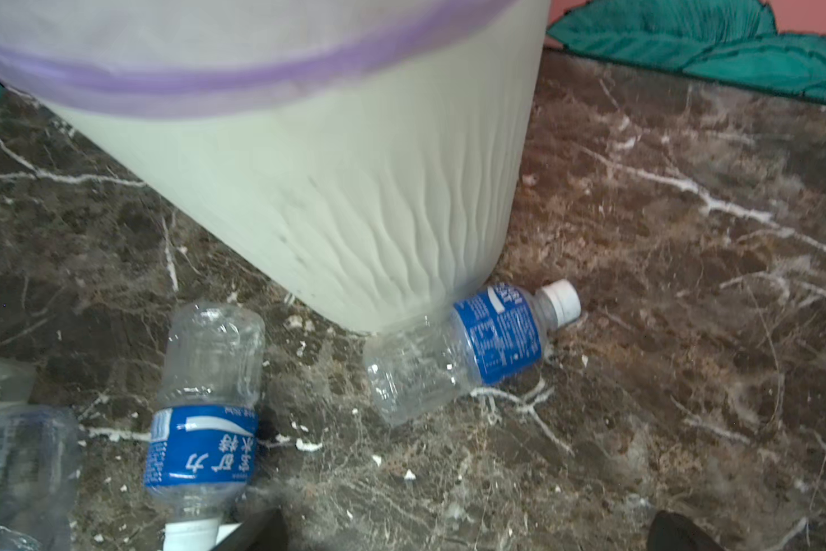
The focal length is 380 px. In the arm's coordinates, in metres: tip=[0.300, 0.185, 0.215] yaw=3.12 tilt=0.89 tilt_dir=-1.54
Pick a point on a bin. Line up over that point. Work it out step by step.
Bin: at (379, 185)
Going straight down, the gripper lands at: (479, 512)
Gap right in the picture ≈ -0.033 m
Gap up in the picture ≈ 0.116 m
Picture right, in the arm's axes = (cos(yaw), sin(yaw)) = (cos(3.12), sin(3.12)) = (-1.000, 0.022)
Picture up, in the arm's axes = (-sin(yaw), cos(yaw)) = (-0.022, -1.000)
Move = gap right × picture right + gap up × picture up = -0.033 × (-1.000, 0.022) + 0.116 × (-0.022, -1.000) = (0.030, -0.117) m
New position = tip + move = (0.300, 0.185) + (0.030, -0.117) = (0.330, 0.068) m
Length of the move = √(0.030² + (-0.117)²) = 0.121 m
Already lined up (within 0.02 m)? 0.121 ≥ 0.02, so no
